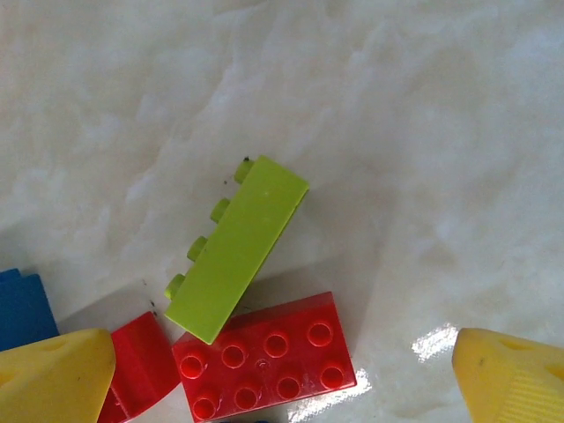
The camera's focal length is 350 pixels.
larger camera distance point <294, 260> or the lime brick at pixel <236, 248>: point <294, 260>
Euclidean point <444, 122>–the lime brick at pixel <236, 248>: 10 cm
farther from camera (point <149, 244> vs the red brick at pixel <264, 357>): point <149, 244>
